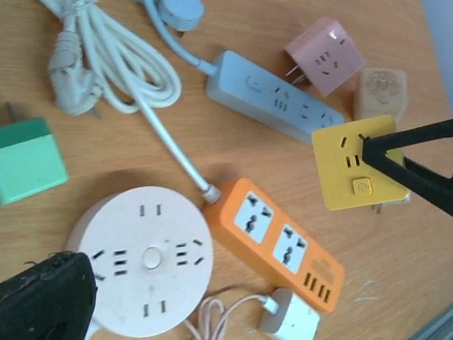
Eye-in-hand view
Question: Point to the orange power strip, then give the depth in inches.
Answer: (274, 244), 13.9 inches

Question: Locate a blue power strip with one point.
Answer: (271, 97)

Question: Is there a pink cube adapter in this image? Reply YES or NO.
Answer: YES.

